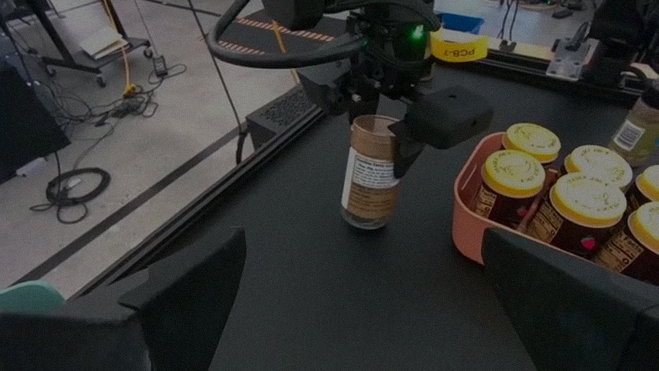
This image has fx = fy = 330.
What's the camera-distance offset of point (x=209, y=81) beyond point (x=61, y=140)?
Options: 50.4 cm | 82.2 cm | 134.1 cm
50.4 cm
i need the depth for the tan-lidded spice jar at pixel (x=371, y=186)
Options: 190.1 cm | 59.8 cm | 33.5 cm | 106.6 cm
33.5 cm
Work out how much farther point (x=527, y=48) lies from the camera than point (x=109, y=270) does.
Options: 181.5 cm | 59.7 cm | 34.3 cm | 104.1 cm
34.3 cm
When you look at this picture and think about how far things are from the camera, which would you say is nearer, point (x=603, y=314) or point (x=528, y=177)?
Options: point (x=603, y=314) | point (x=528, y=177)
point (x=603, y=314)
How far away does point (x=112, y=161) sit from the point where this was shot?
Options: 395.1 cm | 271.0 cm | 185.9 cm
185.9 cm
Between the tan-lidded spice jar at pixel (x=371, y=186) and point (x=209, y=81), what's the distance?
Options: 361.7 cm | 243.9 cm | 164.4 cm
243.9 cm
